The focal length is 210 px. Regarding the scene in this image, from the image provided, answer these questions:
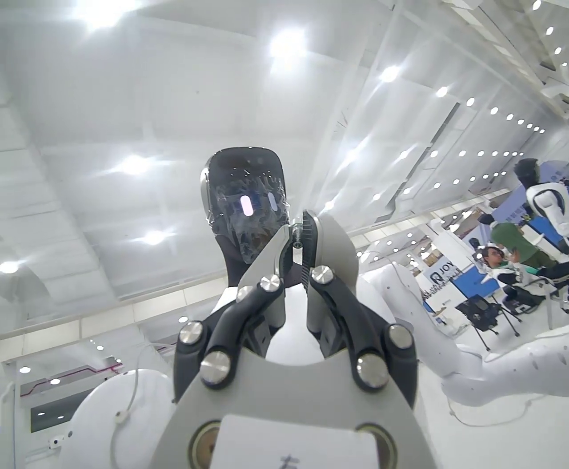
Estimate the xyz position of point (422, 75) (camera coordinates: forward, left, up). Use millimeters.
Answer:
(3892, -2409, 2814)

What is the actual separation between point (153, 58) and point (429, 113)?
200.92 inches

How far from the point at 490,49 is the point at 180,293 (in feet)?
26.982

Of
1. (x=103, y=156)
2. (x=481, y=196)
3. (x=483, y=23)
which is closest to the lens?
(x=103, y=156)

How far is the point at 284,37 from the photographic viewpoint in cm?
280.8

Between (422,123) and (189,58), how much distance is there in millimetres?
4636

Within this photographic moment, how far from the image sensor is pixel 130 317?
161.47 inches

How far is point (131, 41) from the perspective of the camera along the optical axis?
7.378 feet

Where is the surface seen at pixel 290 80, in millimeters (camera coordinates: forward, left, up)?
(3197, 50, 2214)

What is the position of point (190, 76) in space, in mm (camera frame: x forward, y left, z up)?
(2701, 1400, 1984)

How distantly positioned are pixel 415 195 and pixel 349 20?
183.06 inches

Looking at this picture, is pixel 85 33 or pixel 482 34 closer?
pixel 85 33

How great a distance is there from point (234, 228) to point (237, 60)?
3.363 meters

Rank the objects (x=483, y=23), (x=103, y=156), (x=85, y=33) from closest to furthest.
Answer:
(x=85, y=33) < (x=103, y=156) < (x=483, y=23)

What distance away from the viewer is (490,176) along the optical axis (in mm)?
6910

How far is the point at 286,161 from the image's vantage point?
4086 millimetres

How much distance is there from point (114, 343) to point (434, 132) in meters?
8.547

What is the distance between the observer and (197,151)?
332.0 centimetres

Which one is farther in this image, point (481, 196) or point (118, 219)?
point (481, 196)

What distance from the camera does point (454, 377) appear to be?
0.473 m

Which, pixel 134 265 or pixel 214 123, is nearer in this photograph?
pixel 214 123

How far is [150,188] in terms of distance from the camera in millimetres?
3368

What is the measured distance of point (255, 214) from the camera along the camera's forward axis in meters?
0.388
